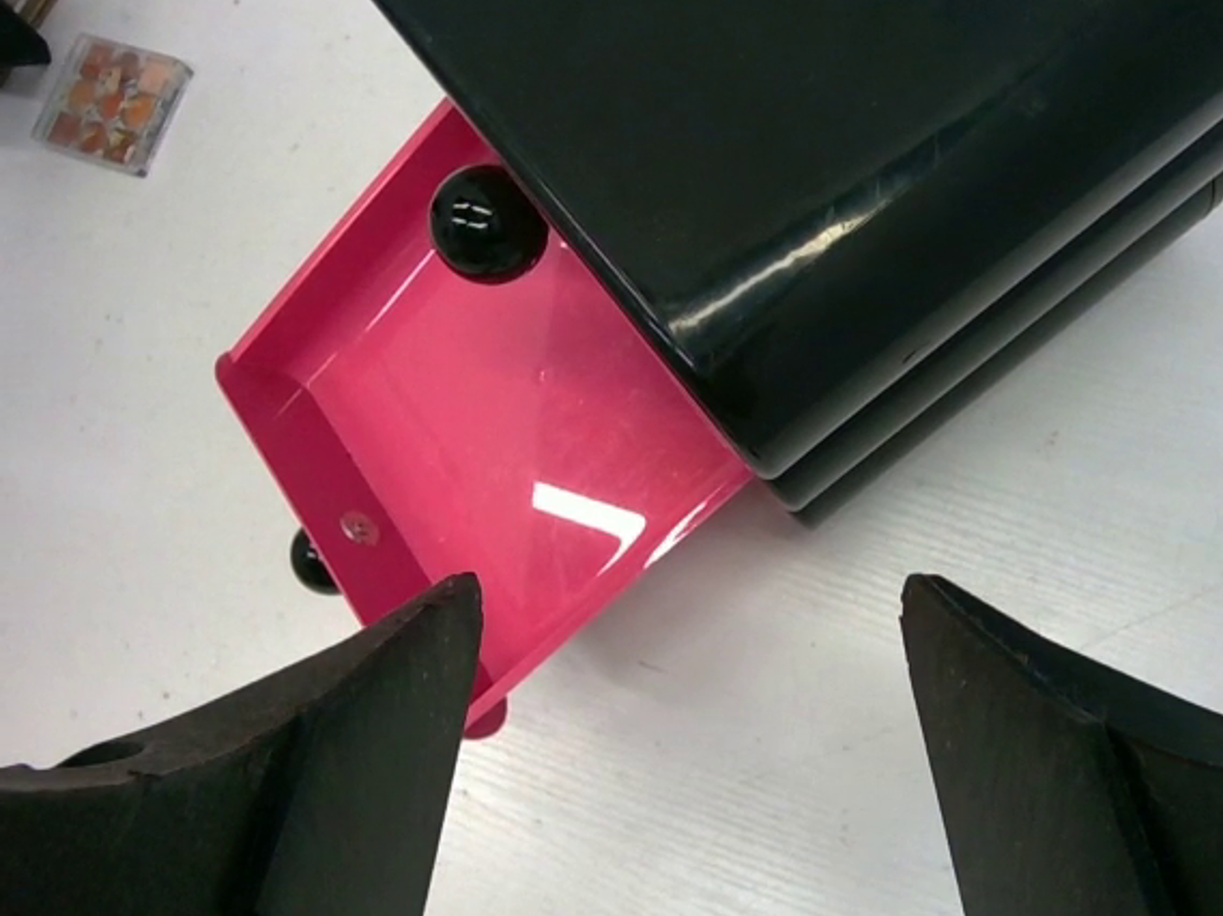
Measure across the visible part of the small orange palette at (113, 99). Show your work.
Actual size ≈ 6.6 cm
Edges: (87, 158), (137, 48)
Apparent size = √((137 - 87)² + (158 - 48)²) = 121 px
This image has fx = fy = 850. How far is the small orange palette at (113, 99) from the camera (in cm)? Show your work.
Depth = focal length · actual size / apparent size = 850 · 6.6 / 121 = 46.4 cm
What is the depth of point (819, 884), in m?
0.313
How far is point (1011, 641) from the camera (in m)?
0.107
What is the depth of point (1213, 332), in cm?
32.1
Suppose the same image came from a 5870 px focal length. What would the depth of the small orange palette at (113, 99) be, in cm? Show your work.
Depth = focal length · actual size / apparent size = 5870 · 6.6 / 121 = 320.2 cm
